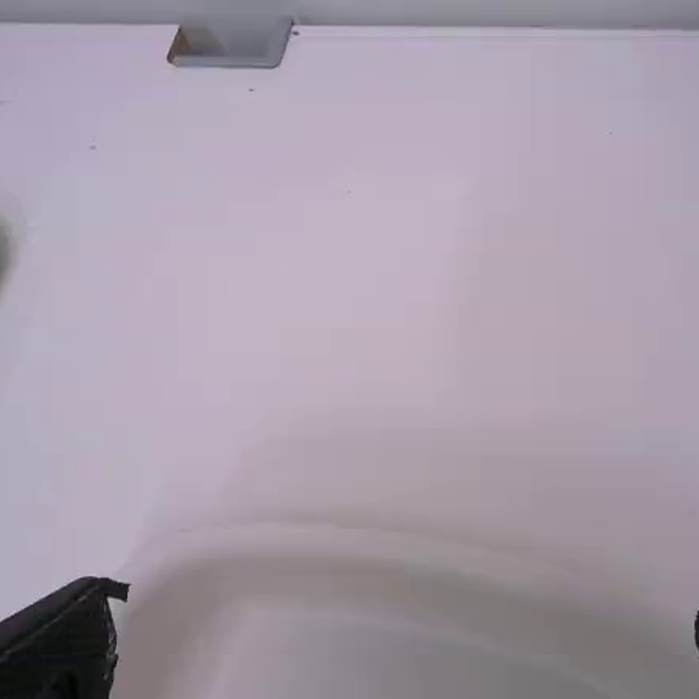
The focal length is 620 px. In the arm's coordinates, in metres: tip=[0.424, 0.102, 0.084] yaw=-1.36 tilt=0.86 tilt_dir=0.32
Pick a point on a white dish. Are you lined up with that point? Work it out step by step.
White dish: at (373, 553)
Spot straight below the gripper: (456, 631)
Error right in the image ~ -0.020 m
Error up in the image ~ 0.021 m
Image right, in the arm's axes = (cos(yaw), sin(yaw)) = (cos(-1.36), sin(-1.36)) = (0.209, -0.978)
Image up, in the arm's axes = (-sin(yaw), cos(yaw)) = (0.978, 0.209)
Move = error right * image right + error up * image up = -0.020 * (0.209, -0.978) + 0.021 * (0.978, 0.209) = (0.016, 0.024) m
Goal = tip + move = (0.424, 0.102) + (0.016, 0.024) = (0.440, 0.126) m
Length of the move = sqrt(0.016**2 + 0.024**2) = 0.029 m
Lined up (within 0.02 m)? 0.029 >= 0.02, so no
